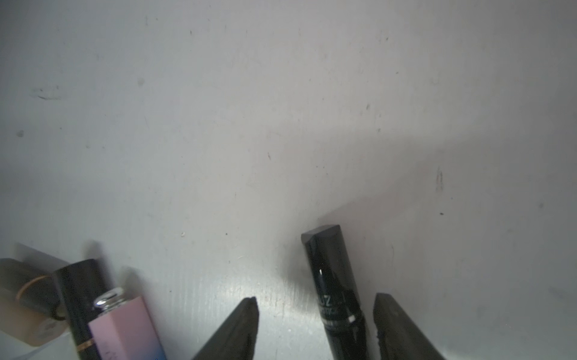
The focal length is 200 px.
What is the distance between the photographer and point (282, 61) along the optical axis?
4.52 inches

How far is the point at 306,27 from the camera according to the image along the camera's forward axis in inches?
4.39

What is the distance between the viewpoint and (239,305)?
80 millimetres

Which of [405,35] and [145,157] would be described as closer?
[405,35]

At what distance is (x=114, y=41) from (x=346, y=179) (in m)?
0.186

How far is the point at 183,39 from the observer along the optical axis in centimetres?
13.0

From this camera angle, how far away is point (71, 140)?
0.505ft

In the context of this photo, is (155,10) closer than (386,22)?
No

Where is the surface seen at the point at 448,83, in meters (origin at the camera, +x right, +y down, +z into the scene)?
(0.069, -0.048, 0.097)

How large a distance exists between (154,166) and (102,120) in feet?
0.185

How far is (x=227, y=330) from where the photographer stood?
6.8cm

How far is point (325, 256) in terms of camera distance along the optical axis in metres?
0.091

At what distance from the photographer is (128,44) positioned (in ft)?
0.458

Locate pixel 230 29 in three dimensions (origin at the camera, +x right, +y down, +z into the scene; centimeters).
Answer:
(-4.5, -9.1, 12.2)

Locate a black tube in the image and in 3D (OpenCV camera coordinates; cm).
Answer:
(327, 265), at (1.0, 3.2, 9.1)

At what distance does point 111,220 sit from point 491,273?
23.5 centimetres

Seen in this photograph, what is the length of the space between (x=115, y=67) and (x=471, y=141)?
0.743 feet
